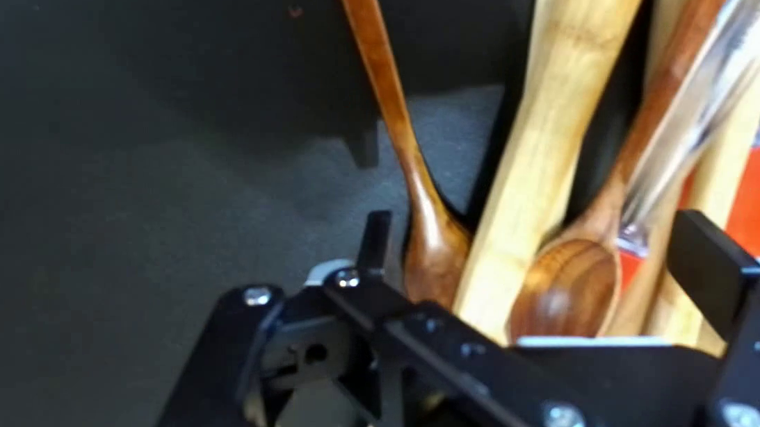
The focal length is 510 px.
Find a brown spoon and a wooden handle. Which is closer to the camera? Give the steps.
Brown spoon: pixel (439, 242), depth ≈ 20.3 cm
Wooden handle: pixel (591, 20), depth ≈ 16.6 cm
Comparison: 16.6 < 20.3
Closer: wooden handle
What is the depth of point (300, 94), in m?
0.180
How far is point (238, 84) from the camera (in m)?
0.175
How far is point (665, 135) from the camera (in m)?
0.176
